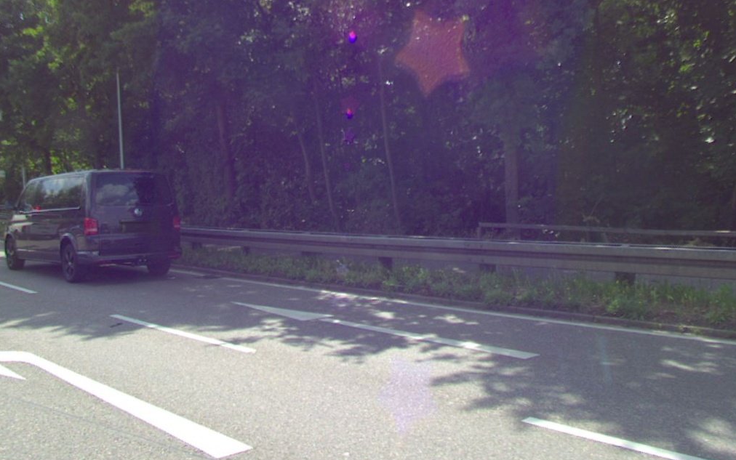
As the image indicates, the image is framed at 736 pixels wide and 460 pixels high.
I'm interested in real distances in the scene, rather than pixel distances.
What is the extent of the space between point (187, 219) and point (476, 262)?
5160mm

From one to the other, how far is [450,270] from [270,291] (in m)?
3.06

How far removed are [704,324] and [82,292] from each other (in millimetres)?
9058

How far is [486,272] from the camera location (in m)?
11.8

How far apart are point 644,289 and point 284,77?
1140cm

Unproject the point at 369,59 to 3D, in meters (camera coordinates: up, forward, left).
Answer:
(4.41, 19.07, -0.02)

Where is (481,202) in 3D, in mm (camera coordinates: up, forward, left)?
(724, 19644, -3036)

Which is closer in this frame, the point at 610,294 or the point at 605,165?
the point at 610,294

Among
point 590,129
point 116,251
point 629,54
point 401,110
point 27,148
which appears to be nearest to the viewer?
point 116,251

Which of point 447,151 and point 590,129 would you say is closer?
point 590,129

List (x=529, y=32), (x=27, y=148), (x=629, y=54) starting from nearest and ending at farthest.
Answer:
(x=529, y=32)
(x=629, y=54)
(x=27, y=148)

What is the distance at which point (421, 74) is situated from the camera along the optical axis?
18.8 metres

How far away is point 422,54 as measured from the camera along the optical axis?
59.3 ft

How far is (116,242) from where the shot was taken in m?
11.6

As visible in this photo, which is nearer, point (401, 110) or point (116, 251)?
point (116, 251)

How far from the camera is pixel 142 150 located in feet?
88.9

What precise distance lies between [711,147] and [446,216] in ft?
20.9

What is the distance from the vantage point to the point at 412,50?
1798 cm

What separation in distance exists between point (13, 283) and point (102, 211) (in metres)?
2.89

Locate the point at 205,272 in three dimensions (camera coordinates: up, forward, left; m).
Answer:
(-0.81, 14.07, 3.17)

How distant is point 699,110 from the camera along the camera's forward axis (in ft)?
45.1

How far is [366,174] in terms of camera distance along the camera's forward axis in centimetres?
1978

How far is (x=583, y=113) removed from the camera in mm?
15304
